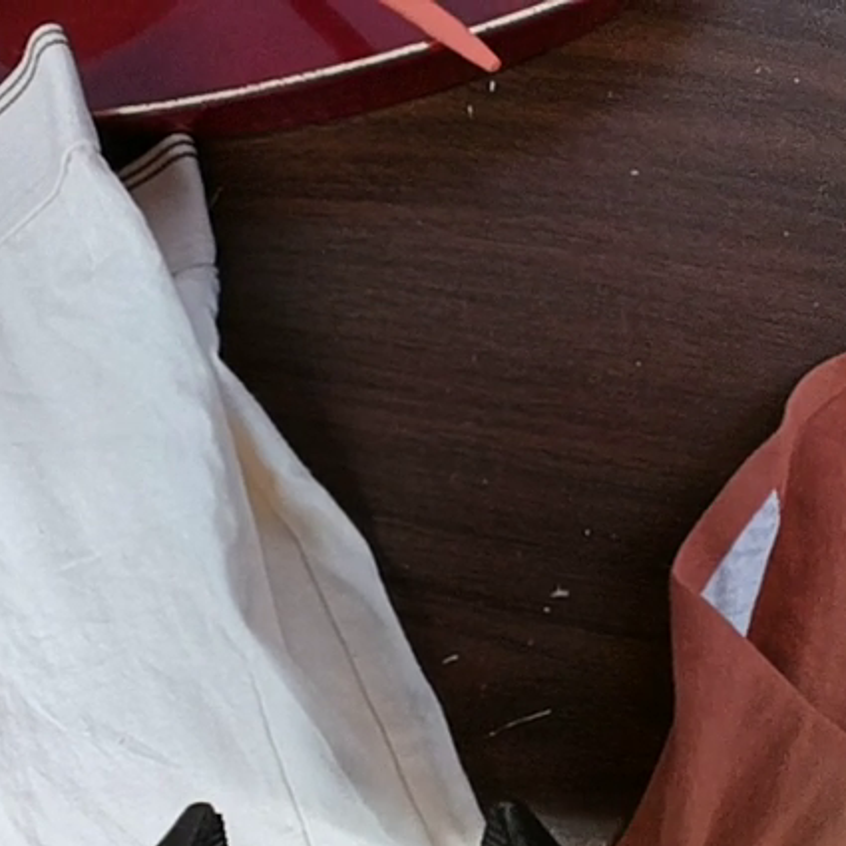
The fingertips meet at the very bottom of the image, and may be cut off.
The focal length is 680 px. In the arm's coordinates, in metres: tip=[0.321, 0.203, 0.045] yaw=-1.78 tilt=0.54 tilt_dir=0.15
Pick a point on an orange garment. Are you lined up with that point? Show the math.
Orange garment: pixel (801, 825)
Going straight down, the gripper lands at: (381, 782)
Offset right in the picture ≈ 0.082 m
Offset up in the picture ≈ -0.013 m
Picture right, in the arm's axes = (cos(yaw), sin(yaw)) = (cos(-1.78), sin(-1.78)) = (-0.208, -0.978)
Picture up, in the arm's axes = (-sin(yaw), cos(yaw)) = (0.978, -0.208)
Move = offset right × picture right + offset up × picture up = 0.082 × (-0.208, -0.978) + (-0.013) × (0.978, -0.208) = (-0.030, -0.077) m
Target = tip + move = (0.321, 0.203) + (-0.030, -0.077) = (0.291, 0.126) m
Length of the move = √((-0.030)² + (-0.077)²) = 0.083 m
Lined up (within 0.02 m)? 0.083 ≥ 0.02, so no
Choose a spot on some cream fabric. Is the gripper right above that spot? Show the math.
Cream fabric: pixel (84, 612)
Going straight down, the gripper lands at: (381, 782)
Offset right in the picture ≈ -0.065 m
Offset up in the picture ≈ 0.029 m
Picture right, in the arm's axes = (cos(yaw), sin(yaw)) = (cos(-1.78), sin(-1.78)) = (-0.208, -0.978)
Picture up, in the arm's axes = (-sin(yaw), cos(yaw)) = (0.978, -0.208)
Move = offset right × picture right + offset up × picture up = -0.065 × (-0.208, -0.978) + 0.029 × (0.978, -0.208) = (0.042, 0.058) m
Target = tip + move = (0.321, 0.203) + (0.042, 0.058) = (0.363, 0.261) m
Length of the move = √(0.042² + 0.058²) = 0.072 m
Lined up (within 0.02 m)? 0.072 ≥ 0.02, so no
